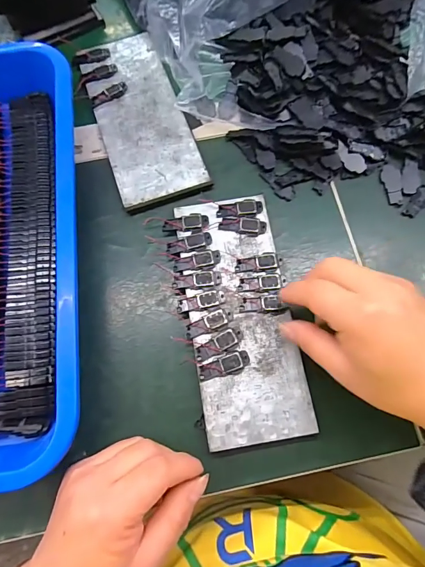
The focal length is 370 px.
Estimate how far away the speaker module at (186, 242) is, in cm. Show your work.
Edges: (166, 250), (211, 237)
Actual size ≈ 3.9 cm
Apparent size = √((211 - 166)² + (250 - 237)²) = 47 px
Depth = focal length × actual size / apparent size = 370 × 3.9 / 47 = 30.7 cm
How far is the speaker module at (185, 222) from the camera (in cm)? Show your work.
Edges: (162, 225), (208, 220)
Actual size ≈ 4.0 cm
Apparent size = √((208 - 162)² + (225 - 220)²) = 46 px
Depth = focal length × actual size / apparent size = 370 × 4.0 / 46 = 32.2 cm
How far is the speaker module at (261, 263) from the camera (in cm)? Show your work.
Edges: (235, 266), (282, 260)
Actual size ≈ 3.9 cm
Apparent size = √((282 - 235)² + (266 - 260)²) = 47 px
Depth = focal length × actual size / apparent size = 370 × 3.9 / 47 = 30.7 cm
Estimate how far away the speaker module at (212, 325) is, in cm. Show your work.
Edges: (186, 336), (230, 312)
Actual size ≈ 3.9 cm
Apparent size = √((230 - 186)² + (336 - 312)²) = 50 px
Depth = focal length × actual size / apparent size = 370 × 3.9 / 50 = 28.9 cm
